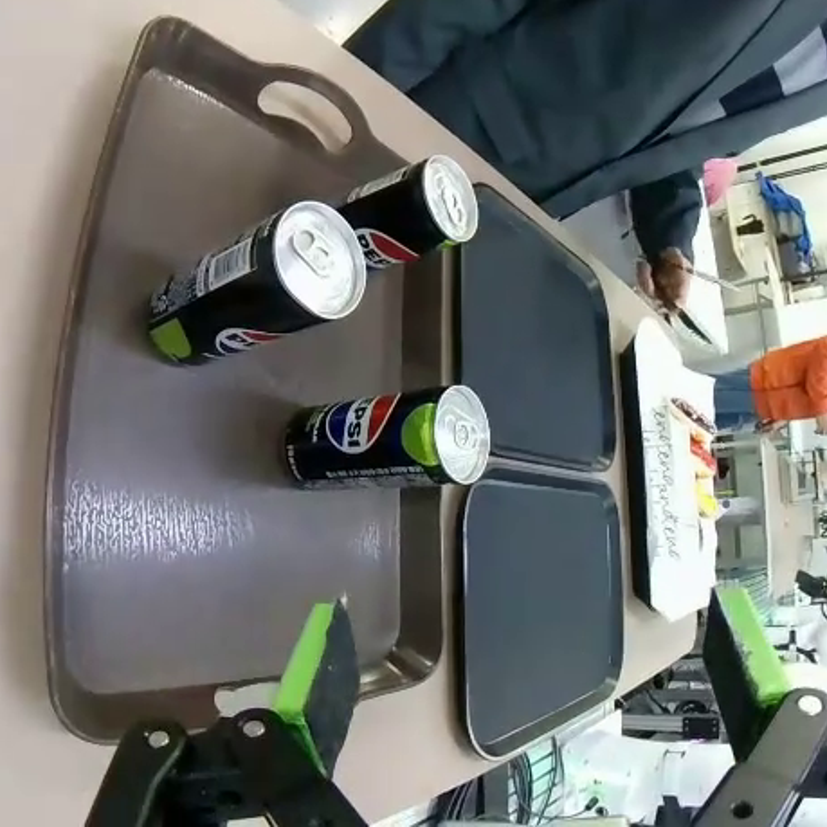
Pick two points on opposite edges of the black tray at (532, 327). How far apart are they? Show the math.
Real size: about 27.0 cm
Edge pixels: (525, 217), (542, 463)
Size in the image = sqrt((542 - 525)^2 + (463 - 217)^2) = 247 px
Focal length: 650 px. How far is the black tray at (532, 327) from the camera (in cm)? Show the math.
Depth = focal length * real size / size in the image = 650 * 27.0 / 247 = 71.1 cm
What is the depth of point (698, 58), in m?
0.579
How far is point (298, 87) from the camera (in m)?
0.421
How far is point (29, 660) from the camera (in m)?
0.225
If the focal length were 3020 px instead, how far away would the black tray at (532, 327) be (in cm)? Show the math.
Depth = focal length * real size / size in the image = 3020 * 27.0 / 247 = 330.1 cm
